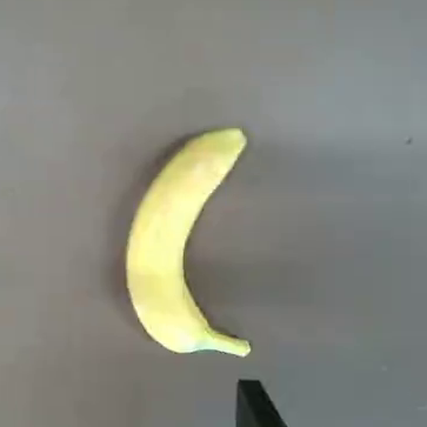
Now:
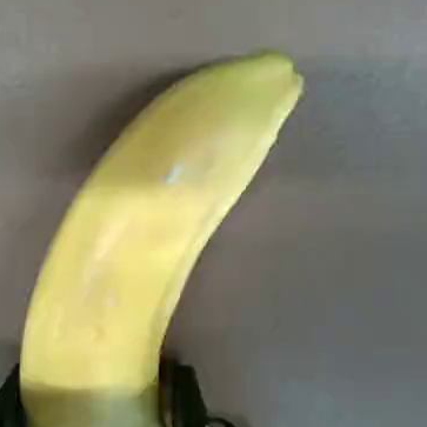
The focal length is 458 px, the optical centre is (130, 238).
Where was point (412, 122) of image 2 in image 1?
[297, 146]
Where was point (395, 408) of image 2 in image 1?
[296, 278]
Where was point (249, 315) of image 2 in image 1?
[228, 229]
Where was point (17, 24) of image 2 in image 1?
[137, 101]
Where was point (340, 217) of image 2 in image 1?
[268, 185]
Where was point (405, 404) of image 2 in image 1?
[300, 275]
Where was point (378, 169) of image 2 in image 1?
[283, 165]
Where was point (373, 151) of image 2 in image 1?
[281, 157]
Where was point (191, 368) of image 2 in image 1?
on the gripper
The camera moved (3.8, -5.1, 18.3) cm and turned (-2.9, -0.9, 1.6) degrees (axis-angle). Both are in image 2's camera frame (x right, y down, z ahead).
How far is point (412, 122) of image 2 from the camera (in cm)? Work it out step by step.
In image 1: (297, 146)
Lens distortion: small
With the camera's turn undone = (297, 146) rotated by (2.9, 0.9, -1.6) degrees = (304, 116)
Parallax in x = 304 - 412 = -108 px
Pixels from centre = 304 - 130 = 174 px
Depth = (focal length · move right - pixels from centre · move ahead) / parallax = (458 · 3.8 - 174 · 18.3) / (-108) = (1740.4 - 3184.2) / (-108) = -1443.8 / (-108) = 13.4 cm
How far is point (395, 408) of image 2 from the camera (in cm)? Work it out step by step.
In image 1: (296, 278)
Lens distortion: small
With the camera's turn undone = (296, 278) rotated by (2.9, 0.9, -1.6) degrees = (304, 250)
Parallax in y = 250 - 408 = -158 px
Pixels from centre = 250 - 238 = 12 px
Depth = (focal length · move down - pixels from centre · move ahead) / parallax = (458 · (-5.1) - 12 · 18.3) / (-158) = (-2335.8 - 219.6) / (-158) = -2555.4 / (-158) = 16.2 cm
